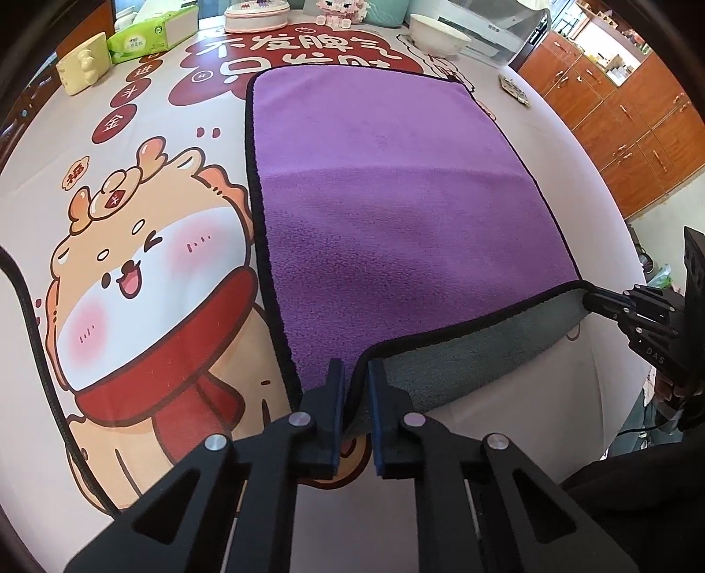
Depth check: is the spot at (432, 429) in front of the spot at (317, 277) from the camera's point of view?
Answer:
Yes.
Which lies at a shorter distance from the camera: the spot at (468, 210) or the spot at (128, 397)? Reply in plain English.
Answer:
The spot at (128, 397) is closer to the camera.
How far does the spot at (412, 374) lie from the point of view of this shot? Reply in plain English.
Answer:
Around 140 millimetres.
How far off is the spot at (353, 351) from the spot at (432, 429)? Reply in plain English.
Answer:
About 72 millimetres.
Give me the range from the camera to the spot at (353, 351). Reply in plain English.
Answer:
Maybe 139 millimetres.
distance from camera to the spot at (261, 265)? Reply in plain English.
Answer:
It's 142 millimetres away.
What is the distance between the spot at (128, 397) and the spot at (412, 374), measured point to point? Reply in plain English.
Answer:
Somewhere around 162 millimetres.
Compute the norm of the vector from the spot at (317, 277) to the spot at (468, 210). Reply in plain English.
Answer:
Just about 131 millimetres.
